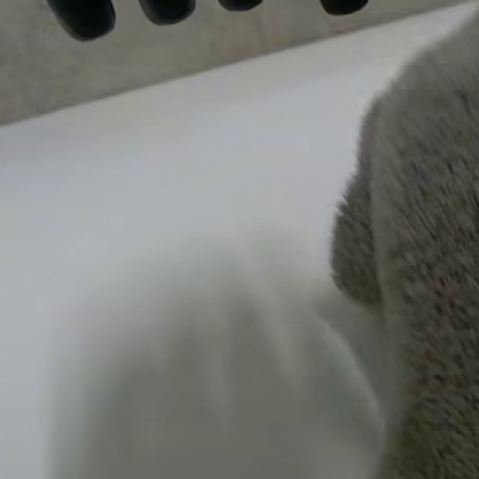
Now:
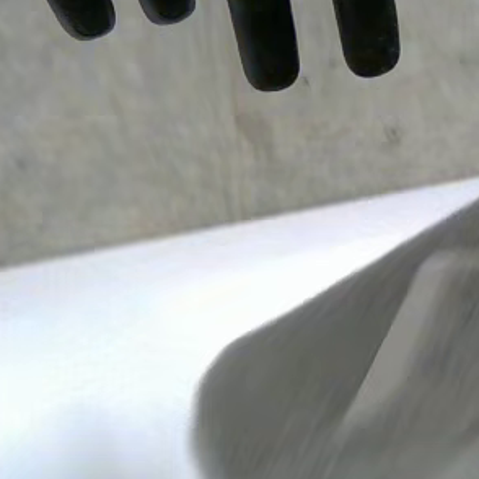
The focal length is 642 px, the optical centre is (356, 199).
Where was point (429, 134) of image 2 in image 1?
out of view
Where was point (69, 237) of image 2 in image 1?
[102, 78]
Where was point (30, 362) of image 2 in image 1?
[68, 195]
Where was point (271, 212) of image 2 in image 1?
[308, 40]
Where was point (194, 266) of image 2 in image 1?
[228, 96]
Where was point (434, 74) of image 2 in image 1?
out of view
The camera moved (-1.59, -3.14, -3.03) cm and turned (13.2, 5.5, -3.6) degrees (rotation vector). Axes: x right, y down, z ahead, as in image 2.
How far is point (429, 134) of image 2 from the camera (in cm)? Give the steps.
In image 1: out of view, so can't triangulate
Depth by eye ≈ 83.6 cm
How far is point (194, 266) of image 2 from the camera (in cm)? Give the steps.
In image 1: (228, 96)
Lens distortion: small
Corrected for the turn = (228, 96) rotated by (-13.2, -5.5, 3.6) degrees = (166, 234)
Parallax in y = 234 − 266 = -32 px
Pixels from centre = 234 − 199 = 35 px
Depth = (focal length × move down − pixels from centre × move ahead) / parallax = (642 × (-3.14) − 35 × (-3.03)) / (-32) = (-2015.88 − (-106.05)) / (-32) = -1909.83 / (-32) = 59.7 cm
